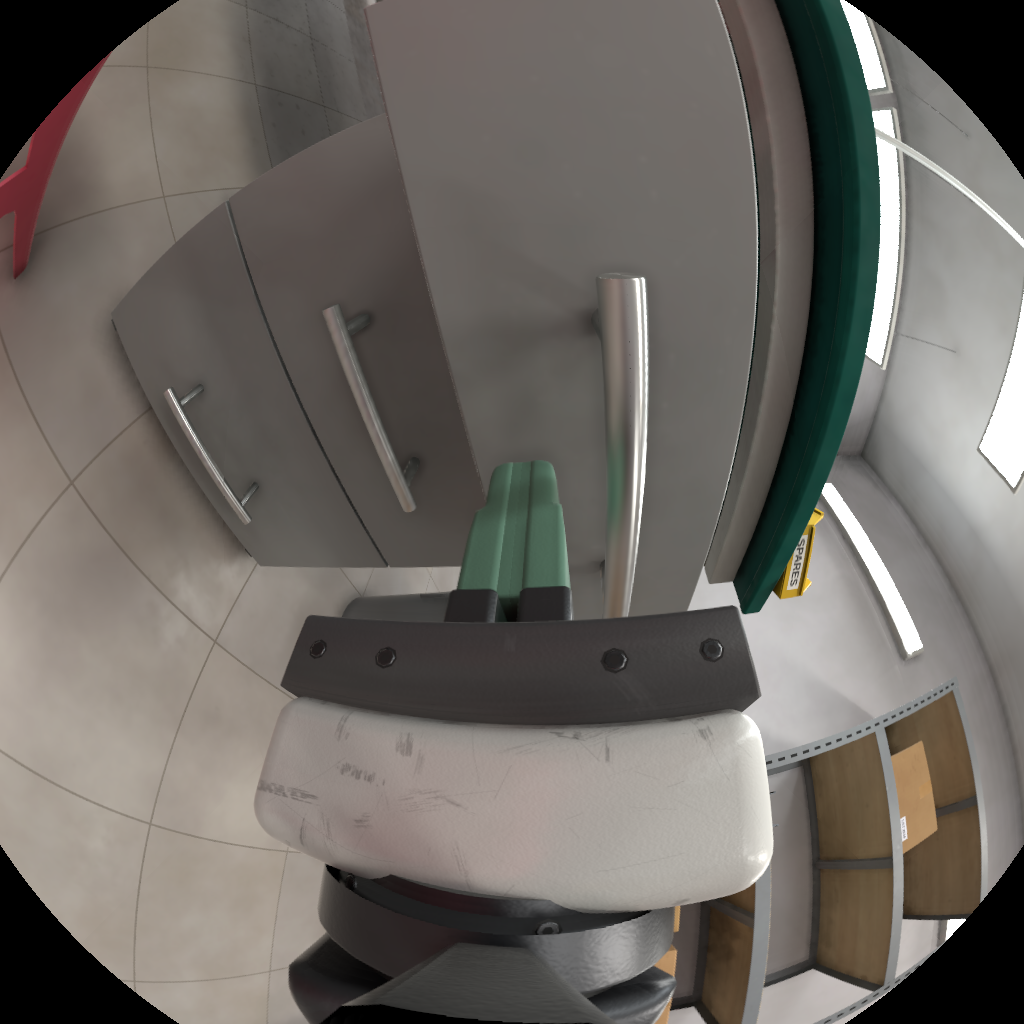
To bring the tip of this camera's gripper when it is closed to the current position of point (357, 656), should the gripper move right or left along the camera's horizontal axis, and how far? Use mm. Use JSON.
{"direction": "left", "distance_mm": 38}

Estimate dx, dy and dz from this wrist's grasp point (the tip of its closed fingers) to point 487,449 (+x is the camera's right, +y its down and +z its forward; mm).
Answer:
(-17, -23, 20)

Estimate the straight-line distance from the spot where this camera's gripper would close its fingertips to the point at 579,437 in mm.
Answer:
36

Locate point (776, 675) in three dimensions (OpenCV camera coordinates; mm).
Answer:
(1050, 649, 1096)

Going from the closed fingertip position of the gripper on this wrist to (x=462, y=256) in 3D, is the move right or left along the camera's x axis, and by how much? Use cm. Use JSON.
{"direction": "left", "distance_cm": 2.3}

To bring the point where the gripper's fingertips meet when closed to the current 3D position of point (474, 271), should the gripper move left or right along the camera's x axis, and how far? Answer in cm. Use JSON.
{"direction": "left", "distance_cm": 1.9}

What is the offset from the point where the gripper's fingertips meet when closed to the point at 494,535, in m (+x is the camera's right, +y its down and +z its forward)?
(-0.011, 0.009, -0.037)

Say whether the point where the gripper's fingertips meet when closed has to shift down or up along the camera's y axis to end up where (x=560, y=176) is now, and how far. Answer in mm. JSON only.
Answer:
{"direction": "up", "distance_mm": 99}

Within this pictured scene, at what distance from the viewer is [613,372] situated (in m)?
0.082

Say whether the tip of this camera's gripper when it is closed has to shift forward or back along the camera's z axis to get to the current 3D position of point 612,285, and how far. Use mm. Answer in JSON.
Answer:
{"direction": "back", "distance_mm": 64}

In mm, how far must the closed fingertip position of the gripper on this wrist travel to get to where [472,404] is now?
45

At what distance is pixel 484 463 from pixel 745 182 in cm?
15.2

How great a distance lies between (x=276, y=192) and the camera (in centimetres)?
14.9

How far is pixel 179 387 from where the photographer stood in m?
0.258

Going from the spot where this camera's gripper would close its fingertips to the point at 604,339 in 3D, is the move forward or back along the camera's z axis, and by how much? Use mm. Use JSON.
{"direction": "back", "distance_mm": 53}

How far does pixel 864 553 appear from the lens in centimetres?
129.6

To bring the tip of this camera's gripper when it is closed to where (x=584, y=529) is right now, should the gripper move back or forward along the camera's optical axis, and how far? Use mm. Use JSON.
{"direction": "forward", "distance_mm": 48}

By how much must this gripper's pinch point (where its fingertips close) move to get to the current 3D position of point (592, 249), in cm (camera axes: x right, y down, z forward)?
(1.9, -8.0, -3.7)

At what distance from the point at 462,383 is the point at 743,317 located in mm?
108

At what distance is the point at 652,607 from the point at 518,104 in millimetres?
261
